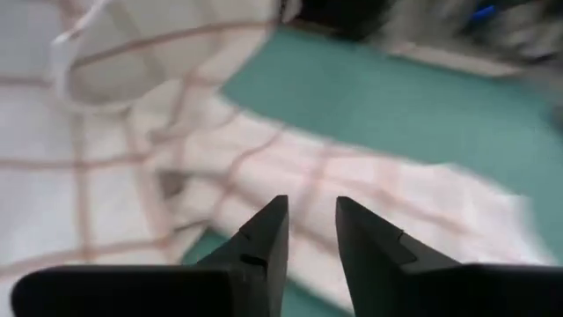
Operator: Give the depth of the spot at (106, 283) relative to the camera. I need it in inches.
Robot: 1.4
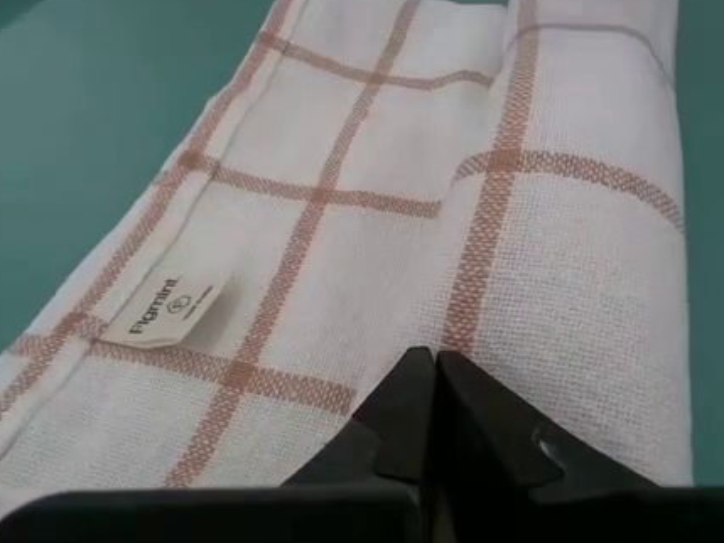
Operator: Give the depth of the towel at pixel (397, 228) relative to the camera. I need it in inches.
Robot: 6.3
